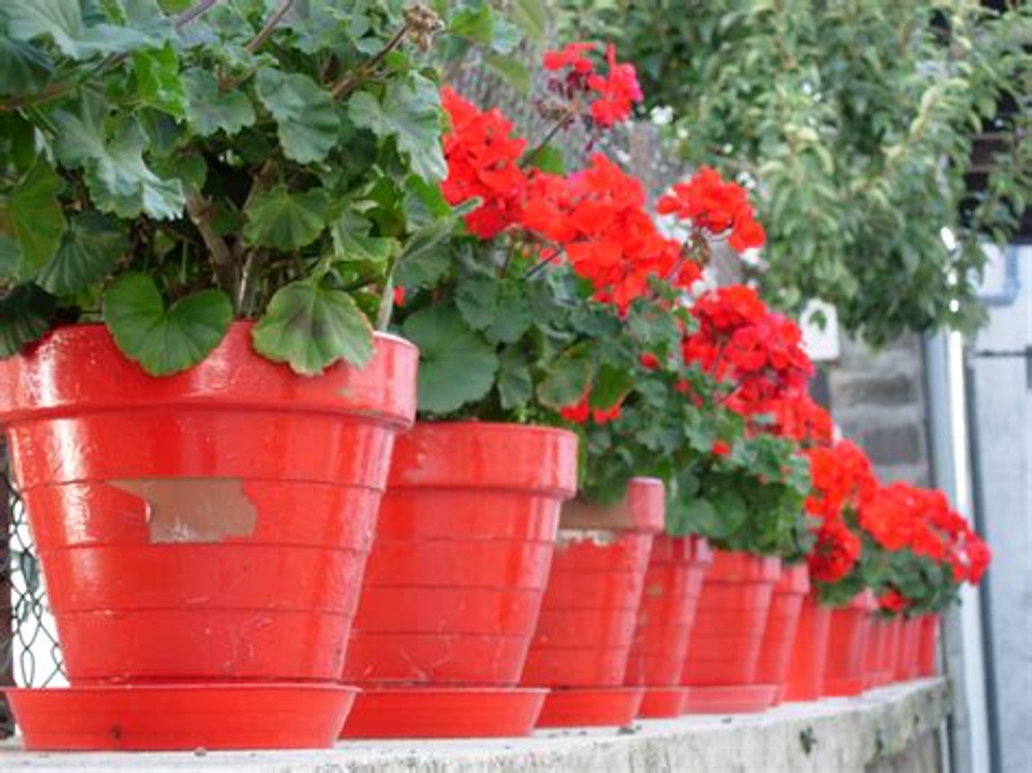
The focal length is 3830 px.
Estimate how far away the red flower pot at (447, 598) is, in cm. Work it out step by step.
Opposite edges: (484, 421), (437, 737)
True size: about 30.1 cm
Size in pixels = sqrt((484 - 437)^2 + (737 - 421)^2) = 319 px
Depth = focal length * true size / size in pixels = 3830 * 30.1 / 319 = 361.4 cm
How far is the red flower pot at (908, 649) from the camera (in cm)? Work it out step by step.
Opposite edges: (910, 618), (905, 681)
True size: about 20.5 cm
Size in pixels = sqrt((910 - 905)^2 + (681 - 618)^2) = 63 px
Depth = focal length * true size / size in pixels = 3830 * 20.5 / 63 = 1246.3 cm
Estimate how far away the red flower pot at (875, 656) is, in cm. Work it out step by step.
Opposite edges: (880, 617), (871, 688)
True size: about 20.4 cm
Size in pixels = sqrt((880 - 871)^2 + (688 - 617)^2) = 72 px
Depth = focal length * true size / size in pixels = 3830 * 20.4 / 72 = 1085.2 cm
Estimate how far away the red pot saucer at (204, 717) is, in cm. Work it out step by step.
Opposite edges: (15, 717), (348, 717)
True size: about 23.8 cm
Size in pixels = 348 - 15 = 333 px
Depth = focal length * true size / size in pixels = 3830 * 23.8 / 333 = 273.7 cm
